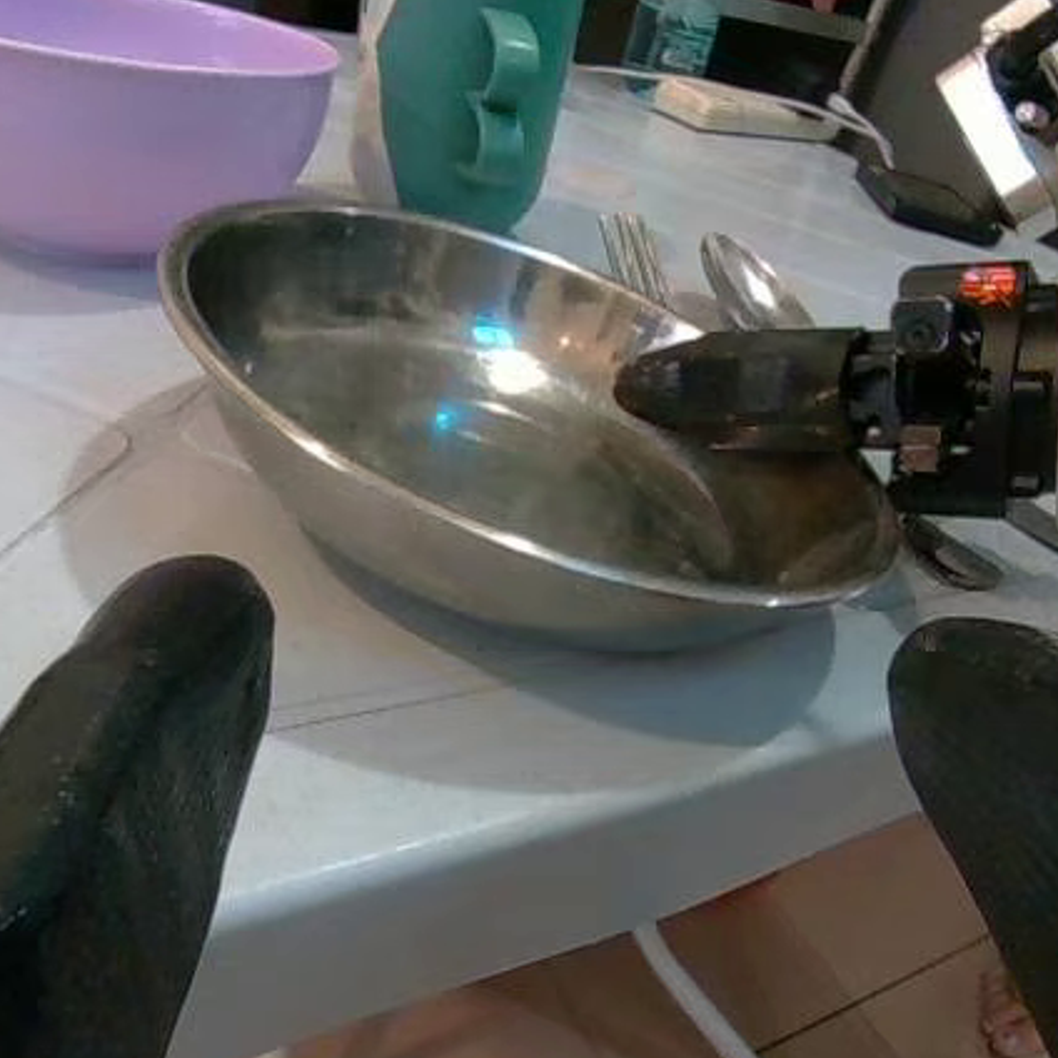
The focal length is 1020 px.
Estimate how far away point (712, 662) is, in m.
0.203
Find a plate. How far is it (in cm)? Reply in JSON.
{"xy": [470, 422], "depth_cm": 26.2}
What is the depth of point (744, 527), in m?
0.245
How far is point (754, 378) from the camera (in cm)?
24.4
